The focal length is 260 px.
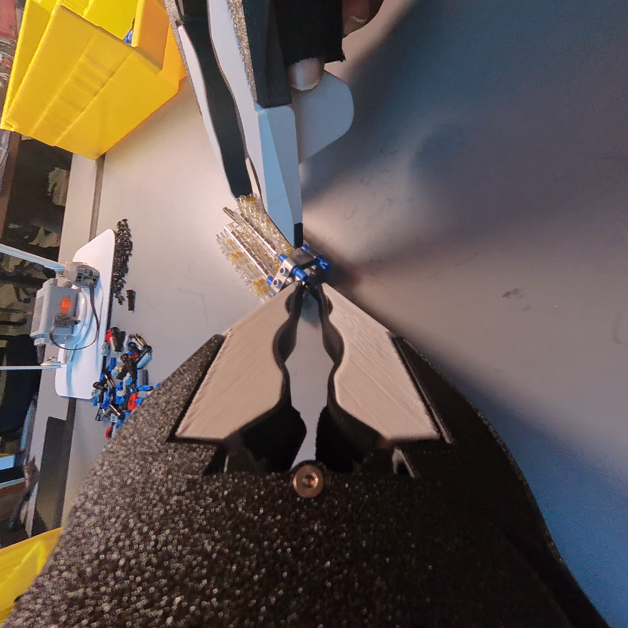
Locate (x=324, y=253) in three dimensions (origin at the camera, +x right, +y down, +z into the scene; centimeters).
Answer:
(0.7, -3.9, 16.9)

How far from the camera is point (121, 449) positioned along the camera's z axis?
61mm

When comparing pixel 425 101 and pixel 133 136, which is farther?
pixel 133 136

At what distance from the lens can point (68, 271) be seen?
36.4 centimetres

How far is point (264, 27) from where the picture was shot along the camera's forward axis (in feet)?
0.29

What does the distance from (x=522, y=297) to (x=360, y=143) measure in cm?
12.7

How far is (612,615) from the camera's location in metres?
0.09

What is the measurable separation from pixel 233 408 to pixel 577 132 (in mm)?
167

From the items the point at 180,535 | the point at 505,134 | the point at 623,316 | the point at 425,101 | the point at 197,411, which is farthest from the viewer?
the point at 425,101

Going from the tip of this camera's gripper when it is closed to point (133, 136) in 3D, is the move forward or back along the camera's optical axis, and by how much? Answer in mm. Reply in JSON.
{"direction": "forward", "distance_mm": 218}

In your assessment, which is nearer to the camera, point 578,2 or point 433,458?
point 433,458

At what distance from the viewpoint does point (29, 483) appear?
41.0 centimetres

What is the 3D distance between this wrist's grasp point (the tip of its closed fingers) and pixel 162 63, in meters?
0.32

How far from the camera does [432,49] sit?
14.6 centimetres

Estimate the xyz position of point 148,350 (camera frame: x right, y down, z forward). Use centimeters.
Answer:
(-16.9, 3.7, 26.8)

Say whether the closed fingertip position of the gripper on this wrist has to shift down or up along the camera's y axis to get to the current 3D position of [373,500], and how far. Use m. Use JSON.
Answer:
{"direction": "down", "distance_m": 0.049}

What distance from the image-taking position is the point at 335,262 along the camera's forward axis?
0.16 meters

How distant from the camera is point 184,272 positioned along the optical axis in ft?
0.84

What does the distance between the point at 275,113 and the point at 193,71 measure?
8.4 centimetres

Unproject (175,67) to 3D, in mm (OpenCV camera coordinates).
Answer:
(-156, -277, 296)

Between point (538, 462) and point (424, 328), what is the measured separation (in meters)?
0.07

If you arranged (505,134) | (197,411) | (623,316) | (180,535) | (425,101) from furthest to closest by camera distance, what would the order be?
(425,101)
(505,134)
(623,316)
(197,411)
(180,535)

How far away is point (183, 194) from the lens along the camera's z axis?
27.6 centimetres

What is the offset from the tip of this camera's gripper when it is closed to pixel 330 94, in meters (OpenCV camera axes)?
(0.008, -0.090, -0.027)

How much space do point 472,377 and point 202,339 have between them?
20.0 cm

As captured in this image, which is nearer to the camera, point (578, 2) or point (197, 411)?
point (197, 411)

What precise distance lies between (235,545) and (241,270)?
155 mm
